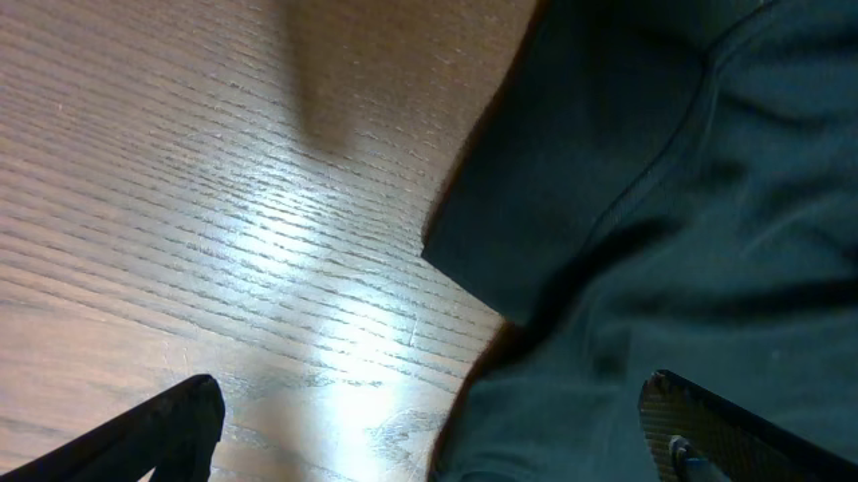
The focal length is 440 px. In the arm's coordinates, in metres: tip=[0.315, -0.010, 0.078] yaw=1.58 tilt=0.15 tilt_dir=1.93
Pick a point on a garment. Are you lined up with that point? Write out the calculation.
Garment: at (662, 200)
Spot straight below the gripper: (399, 237)
Offset right in the picture ≈ 0.111 m
Offset up in the picture ≈ 0.013 m
Picture right, in the arm's axes = (cos(yaw), sin(yaw)) = (cos(1.58), sin(1.58)) = (-0.009, 1.000)
Picture up, in the arm's axes = (-sin(yaw), cos(yaw)) = (-1.000, -0.009)
Move = offset right * picture right + offset up * picture up = 0.111 * (-0.009, 1.000) + 0.013 * (-1.000, -0.009) = (-0.014, 0.111) m
Target = tip + move = (0.315, -0.010) + (-0.014, 0.111) = (0.301, 0.101) m
Length of the move = sqrt((-0.014)^2 + 0.111^2) = 0.112 m
Lined up (within 0.02 m)? 0.112 >= 0.02, so no
